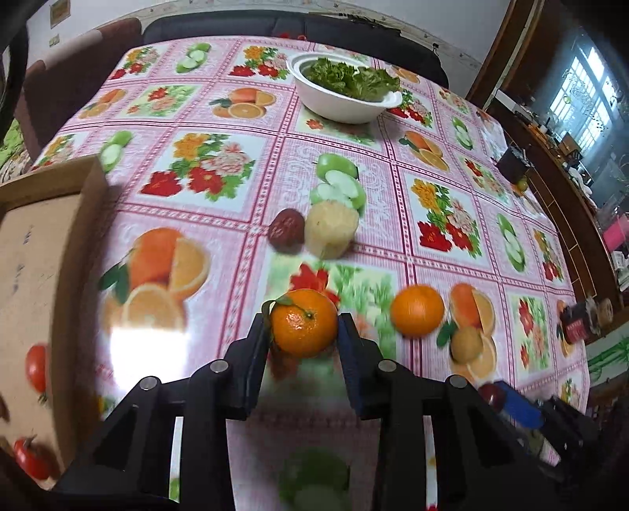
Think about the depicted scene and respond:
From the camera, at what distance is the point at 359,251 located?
0.586 ft

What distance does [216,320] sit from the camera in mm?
135

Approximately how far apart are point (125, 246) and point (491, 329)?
31.3 cm

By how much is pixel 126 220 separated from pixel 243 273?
0.109 m

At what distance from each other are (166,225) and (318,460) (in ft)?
0.612

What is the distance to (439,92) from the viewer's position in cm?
35.6

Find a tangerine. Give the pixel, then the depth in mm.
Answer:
[303,328], 103 mm

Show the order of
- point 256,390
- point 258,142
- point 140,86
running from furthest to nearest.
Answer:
point 140,86 > point 258,142 > point 256,390

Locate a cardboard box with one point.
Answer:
[35,275]

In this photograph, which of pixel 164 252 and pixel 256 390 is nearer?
pixel 256 390

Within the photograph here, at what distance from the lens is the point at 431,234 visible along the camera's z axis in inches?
8.00

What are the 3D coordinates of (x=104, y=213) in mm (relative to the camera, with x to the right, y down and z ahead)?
(-168, -38, 153)

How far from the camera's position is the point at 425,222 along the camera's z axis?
0.685 feet

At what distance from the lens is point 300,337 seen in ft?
0.338

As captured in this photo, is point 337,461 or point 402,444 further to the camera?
point 337,461

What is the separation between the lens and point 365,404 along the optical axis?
0.064 m

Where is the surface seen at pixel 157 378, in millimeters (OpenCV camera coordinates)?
(-51, 43, 67)

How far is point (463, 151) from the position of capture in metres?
0.321

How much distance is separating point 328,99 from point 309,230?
6.50 inches
